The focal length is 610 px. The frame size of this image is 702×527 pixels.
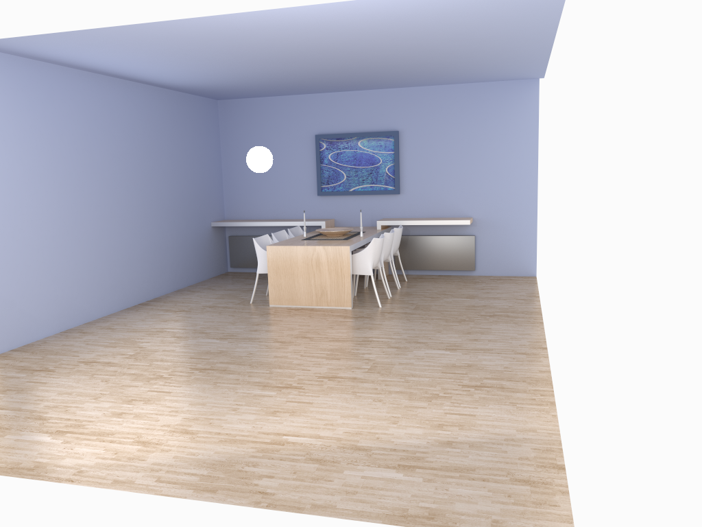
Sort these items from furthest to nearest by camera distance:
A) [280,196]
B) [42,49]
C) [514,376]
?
[280,196] > [42,49] > [514,376]

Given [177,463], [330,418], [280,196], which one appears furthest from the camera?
[280,196]

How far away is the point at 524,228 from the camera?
8.51 metres

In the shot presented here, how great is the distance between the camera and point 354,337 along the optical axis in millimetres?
5708

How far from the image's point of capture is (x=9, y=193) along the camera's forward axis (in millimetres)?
5603

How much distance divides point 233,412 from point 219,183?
20.0ft

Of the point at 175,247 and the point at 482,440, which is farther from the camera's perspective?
the point at 175,247

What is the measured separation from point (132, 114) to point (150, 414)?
457cm

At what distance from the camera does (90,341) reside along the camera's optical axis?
5.85m

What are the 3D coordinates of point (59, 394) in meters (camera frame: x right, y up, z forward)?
(-2.13, -0.95, 4.43)

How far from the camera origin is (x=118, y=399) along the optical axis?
4280 mm

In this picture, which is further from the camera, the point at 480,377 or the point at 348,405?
the point at 480,377

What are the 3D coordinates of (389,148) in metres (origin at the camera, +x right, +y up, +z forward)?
(0.56, 1.66, 8.77)

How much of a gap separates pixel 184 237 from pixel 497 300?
14.3 ft

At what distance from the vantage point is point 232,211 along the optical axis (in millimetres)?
9657

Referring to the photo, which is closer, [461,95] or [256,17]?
[256,17]

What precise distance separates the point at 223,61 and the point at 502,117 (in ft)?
13.1

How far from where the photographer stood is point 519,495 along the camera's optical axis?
287 cm

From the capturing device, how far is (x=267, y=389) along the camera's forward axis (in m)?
4.39

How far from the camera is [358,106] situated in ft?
29.1

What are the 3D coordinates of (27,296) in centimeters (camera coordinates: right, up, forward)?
(-309, -32, 582)

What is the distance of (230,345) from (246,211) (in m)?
4.36

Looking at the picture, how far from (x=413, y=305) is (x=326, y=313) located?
103 cm
